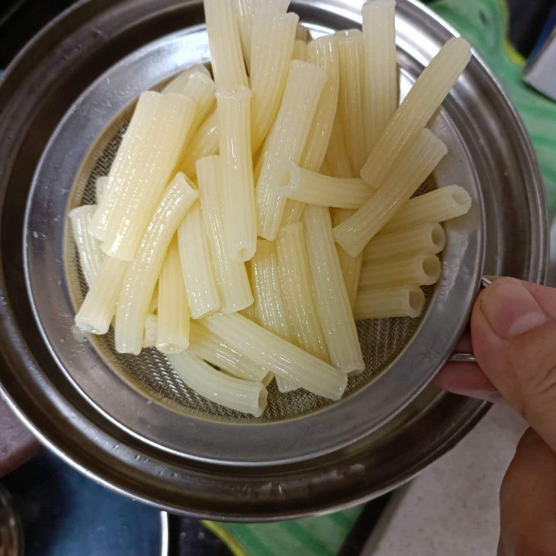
**Question:** What would the pasta tube at (320,118) measure tip to tip?
**Answer:** approx. 56 mm

**Question:** Tell me the width of the yellow pasta at (416,110) in the real world.
**Answer:** approx. 9 mm

**Question:** What is the real-world size of the yellow pasta at (416,110) at its longest?
**Answer:** approx. 50 mm

**Question:** How wide does the metal rim of strainer at (205,427) measure?
**Answer:** approx. 134 mm

**Question:** i need the depth for the yellow pasta at (416,110)
**Answer:** approx. 206 mm

